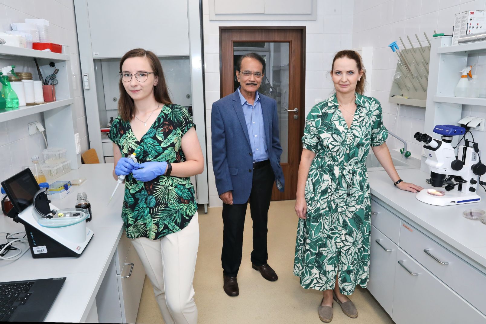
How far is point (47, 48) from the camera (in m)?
2.176
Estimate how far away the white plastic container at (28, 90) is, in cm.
202.9
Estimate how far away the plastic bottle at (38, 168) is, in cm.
227.7
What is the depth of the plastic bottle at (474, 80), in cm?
201.6
